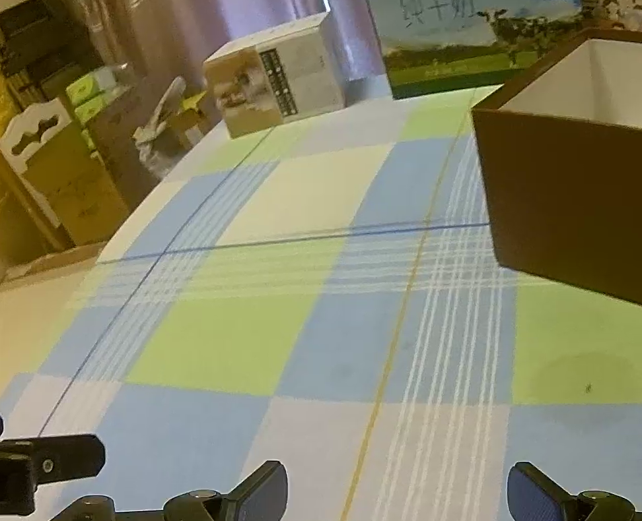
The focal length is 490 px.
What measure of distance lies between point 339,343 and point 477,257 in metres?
0.12

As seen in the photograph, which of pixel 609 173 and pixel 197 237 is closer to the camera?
pixel 609 173

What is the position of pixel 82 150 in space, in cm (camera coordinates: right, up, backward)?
(-63.5, 31.3, -119.1)

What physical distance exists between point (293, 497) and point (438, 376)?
108 mm

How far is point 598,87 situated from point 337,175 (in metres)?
0.29

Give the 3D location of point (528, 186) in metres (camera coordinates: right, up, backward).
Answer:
(0.121, 0.048, -0.277)

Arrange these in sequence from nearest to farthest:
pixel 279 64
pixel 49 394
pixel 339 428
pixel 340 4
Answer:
pixel 339 428, pixel 49 394, pixel 279 64, pixel 340 4

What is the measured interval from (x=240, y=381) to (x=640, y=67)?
0.44 metres

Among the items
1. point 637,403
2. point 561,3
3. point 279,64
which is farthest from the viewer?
point 279,64

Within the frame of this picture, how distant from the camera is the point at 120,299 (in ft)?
1.60

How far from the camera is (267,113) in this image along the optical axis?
715 millimetres

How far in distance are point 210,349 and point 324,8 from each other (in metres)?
1.45

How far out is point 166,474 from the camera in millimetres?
281

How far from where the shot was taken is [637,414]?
0.680 feet

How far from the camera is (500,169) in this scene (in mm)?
284

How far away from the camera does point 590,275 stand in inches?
11.03

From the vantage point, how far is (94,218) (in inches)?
52.08

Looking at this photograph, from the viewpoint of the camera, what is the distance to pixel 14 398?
16.56 inches

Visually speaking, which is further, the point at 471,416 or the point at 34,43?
the point at 34,43

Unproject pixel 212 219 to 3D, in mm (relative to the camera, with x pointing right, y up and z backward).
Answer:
(-123, 49, -552)

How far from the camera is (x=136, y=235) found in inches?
23.45

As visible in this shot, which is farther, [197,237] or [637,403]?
[197,237]

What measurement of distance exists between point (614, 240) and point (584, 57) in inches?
9.50
